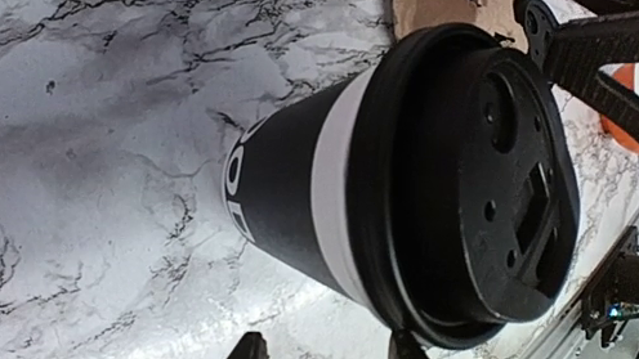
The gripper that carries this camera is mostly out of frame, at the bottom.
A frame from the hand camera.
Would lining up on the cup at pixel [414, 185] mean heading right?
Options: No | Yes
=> Yes
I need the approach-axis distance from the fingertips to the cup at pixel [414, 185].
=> 1.0 cm
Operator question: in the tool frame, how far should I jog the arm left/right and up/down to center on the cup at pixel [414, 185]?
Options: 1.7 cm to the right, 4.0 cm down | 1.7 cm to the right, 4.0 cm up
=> 1.7 cm to the right, 4.0 cm up
